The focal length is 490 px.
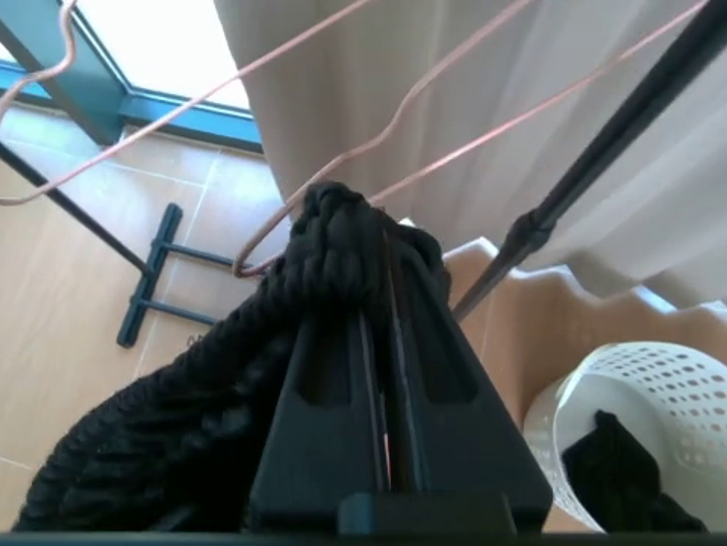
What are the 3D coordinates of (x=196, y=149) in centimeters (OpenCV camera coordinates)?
(-49.1, -36.1, 140.6)

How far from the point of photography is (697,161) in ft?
2.289

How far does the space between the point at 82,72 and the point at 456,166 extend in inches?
39.36

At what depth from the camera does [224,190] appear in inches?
53.91

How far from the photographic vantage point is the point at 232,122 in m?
1.356

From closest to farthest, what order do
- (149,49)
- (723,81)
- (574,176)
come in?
(574,176) → (723,81) → (149,49)

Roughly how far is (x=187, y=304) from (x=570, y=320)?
0.994m

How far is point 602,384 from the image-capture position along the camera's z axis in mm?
1201

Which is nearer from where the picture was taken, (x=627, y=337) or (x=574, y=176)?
(x=574, y=176)

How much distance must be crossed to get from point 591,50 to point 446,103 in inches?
9.03

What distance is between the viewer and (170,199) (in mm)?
1361

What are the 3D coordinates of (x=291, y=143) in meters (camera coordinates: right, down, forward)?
(-0.139, -0.246, 0.927)

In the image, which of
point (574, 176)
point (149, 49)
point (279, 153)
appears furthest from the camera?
point (149, 49)

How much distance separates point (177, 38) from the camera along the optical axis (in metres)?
1.142

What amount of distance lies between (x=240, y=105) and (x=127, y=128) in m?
0.369

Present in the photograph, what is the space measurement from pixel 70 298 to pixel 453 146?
1.087 metres

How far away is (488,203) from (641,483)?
2.287 feet

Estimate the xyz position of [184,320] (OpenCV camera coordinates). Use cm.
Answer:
(-47.9, 12.7, 127.8)

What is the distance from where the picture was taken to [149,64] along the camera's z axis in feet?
4.194

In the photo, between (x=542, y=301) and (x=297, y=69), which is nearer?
(x=297, y=69)

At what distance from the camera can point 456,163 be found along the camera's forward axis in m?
0.888

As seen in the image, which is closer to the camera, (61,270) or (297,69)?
(297,69)

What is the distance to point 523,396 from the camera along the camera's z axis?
4.009 feet
